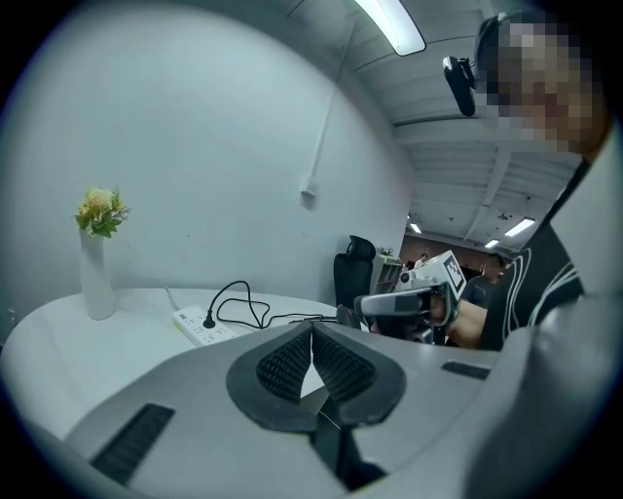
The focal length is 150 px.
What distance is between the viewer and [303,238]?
85.8cm

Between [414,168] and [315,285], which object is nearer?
[315,285]

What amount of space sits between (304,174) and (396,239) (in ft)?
5.64

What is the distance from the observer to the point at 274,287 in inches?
31.46

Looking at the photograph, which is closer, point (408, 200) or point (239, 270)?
point (239, 270)

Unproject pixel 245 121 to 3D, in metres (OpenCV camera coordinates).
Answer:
(-0.299, -0.574, 0.498)

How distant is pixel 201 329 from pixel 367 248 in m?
1.09

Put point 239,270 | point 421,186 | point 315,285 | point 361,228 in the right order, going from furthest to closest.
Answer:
point 421,186 → point 361,228 → point 315,285 → point 239,270

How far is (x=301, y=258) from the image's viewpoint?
88.4 centimetres

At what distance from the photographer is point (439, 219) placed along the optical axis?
353.5 cm

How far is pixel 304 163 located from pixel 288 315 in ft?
2.52

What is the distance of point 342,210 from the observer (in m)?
1.02

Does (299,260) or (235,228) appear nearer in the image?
(235,228)

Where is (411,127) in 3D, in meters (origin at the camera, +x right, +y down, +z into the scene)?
(1.141, -1.418, 1.210)

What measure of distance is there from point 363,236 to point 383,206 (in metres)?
0.47

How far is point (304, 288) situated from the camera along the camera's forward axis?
95.5cm

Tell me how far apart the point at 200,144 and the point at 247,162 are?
21.5cm

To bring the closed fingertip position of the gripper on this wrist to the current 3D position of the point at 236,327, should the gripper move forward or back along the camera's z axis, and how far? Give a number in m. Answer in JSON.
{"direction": "forward", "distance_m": 0.290}

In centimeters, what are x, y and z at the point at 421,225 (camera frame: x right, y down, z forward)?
(364.3, -79.6, 420.4)

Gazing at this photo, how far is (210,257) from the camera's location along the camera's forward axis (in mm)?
557

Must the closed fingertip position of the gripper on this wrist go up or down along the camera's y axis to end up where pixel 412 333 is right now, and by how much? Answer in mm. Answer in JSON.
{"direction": "down", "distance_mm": 69}

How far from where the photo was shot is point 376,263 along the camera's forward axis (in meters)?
1.48

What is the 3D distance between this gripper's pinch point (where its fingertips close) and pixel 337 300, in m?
0.90

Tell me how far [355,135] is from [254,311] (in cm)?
132.8

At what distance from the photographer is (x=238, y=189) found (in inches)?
22.45

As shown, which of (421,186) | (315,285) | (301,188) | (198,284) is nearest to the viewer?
(198,284)

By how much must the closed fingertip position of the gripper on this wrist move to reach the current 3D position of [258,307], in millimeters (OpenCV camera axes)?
(-230, 184, 447)
